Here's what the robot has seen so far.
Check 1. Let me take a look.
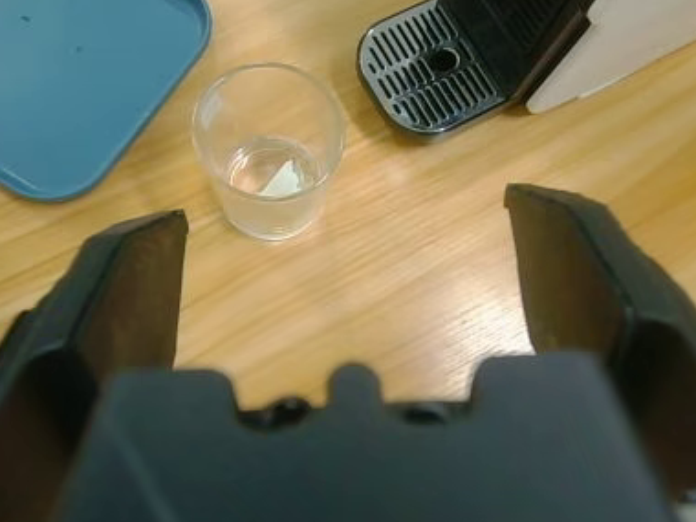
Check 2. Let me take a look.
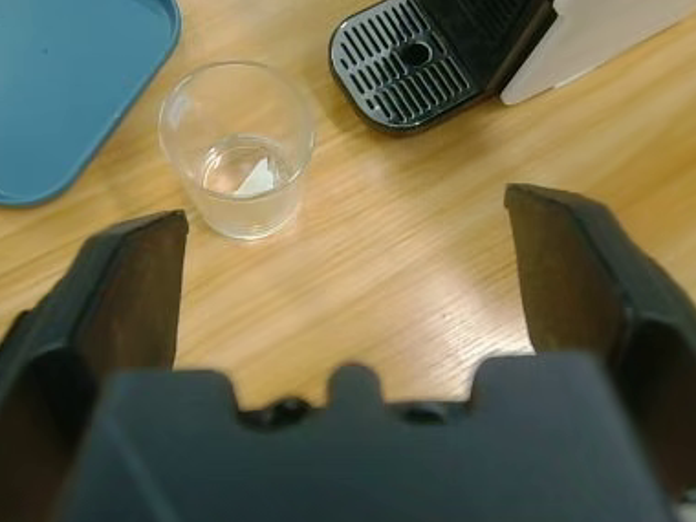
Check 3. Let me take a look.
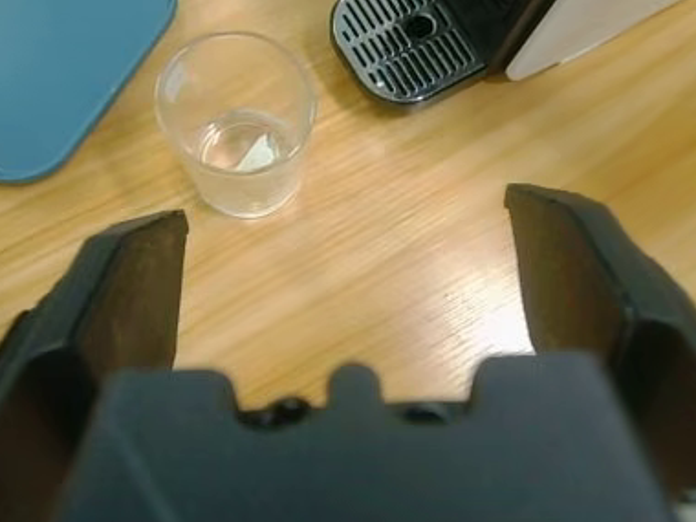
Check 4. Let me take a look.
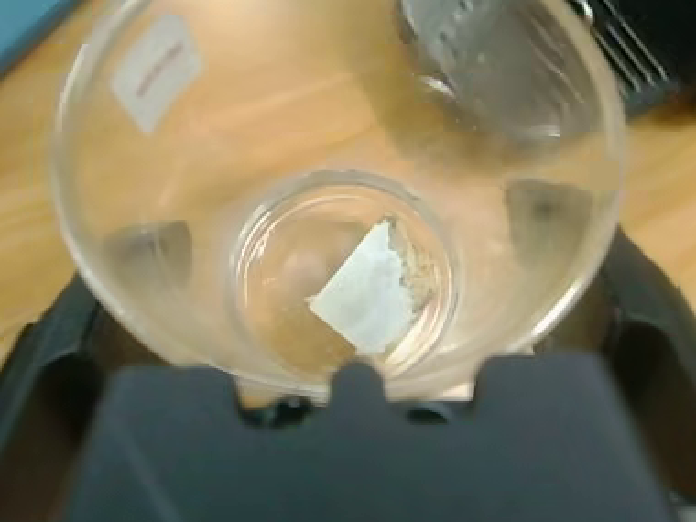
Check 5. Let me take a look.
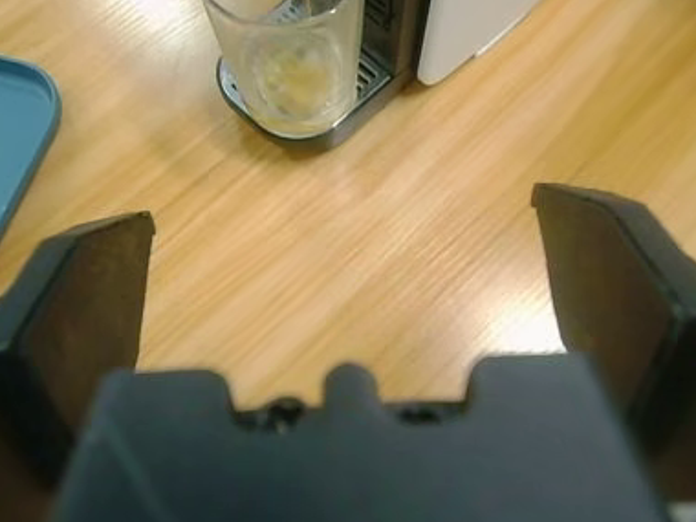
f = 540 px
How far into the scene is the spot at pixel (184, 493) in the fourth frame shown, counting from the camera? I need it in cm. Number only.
4.8
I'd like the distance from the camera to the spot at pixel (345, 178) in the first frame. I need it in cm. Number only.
34.3
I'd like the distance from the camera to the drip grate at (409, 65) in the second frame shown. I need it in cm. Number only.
34.1
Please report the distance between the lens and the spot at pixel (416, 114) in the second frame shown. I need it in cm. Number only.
33.8
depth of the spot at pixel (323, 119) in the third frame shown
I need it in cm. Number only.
33.8
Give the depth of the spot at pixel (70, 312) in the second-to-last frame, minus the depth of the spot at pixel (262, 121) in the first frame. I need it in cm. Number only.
-24.9
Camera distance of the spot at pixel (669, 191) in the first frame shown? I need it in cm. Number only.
36.9
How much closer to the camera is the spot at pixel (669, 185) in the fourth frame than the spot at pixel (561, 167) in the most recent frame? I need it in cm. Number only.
11.8
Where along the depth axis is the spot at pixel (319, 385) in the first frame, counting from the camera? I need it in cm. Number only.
31.3
